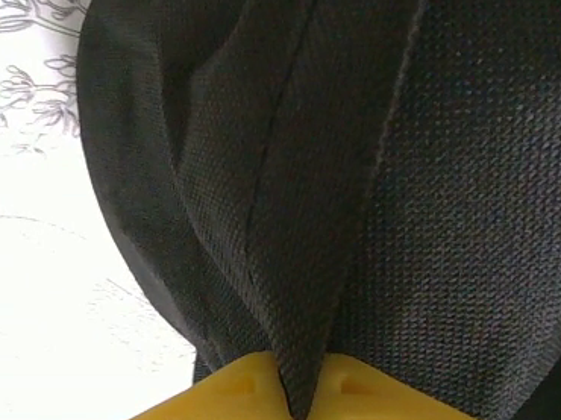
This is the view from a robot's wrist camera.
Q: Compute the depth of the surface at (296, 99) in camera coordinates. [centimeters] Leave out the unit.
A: 8.2
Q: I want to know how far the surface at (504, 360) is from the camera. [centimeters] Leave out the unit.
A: 9.3
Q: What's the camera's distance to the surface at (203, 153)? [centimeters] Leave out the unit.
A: 9.4
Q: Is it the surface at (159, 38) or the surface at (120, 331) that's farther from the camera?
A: surface at (120, 331)
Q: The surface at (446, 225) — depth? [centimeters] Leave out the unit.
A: 8.4
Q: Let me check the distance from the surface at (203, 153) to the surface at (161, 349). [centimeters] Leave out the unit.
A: 13.7
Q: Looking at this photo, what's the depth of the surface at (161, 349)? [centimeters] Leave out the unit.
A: 21.4
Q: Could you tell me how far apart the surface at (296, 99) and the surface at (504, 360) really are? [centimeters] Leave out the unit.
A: 5.2
